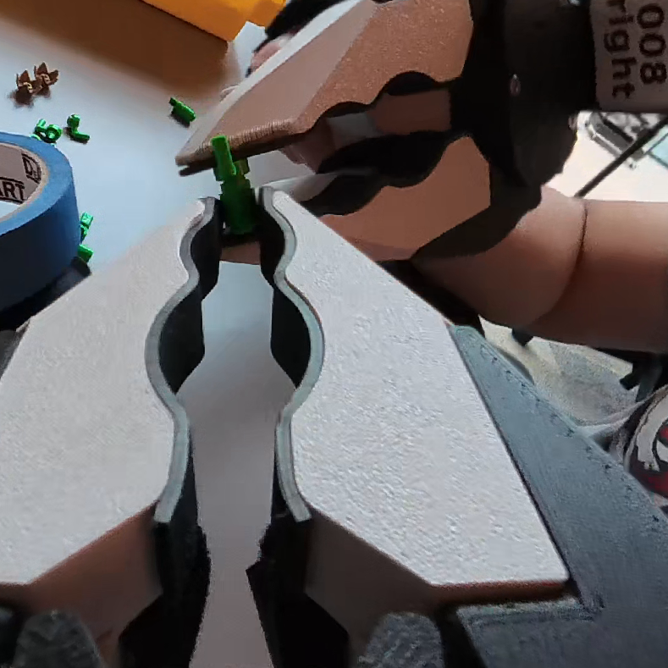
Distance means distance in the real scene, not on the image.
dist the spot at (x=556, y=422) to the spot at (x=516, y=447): 0.7 cm
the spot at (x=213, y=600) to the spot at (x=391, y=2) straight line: 19.9 cm
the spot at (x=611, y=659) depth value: 6.5 cm
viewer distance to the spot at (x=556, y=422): 8.7 cm
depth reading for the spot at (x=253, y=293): 35.6 cm
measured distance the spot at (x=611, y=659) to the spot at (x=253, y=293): 30.3 cm
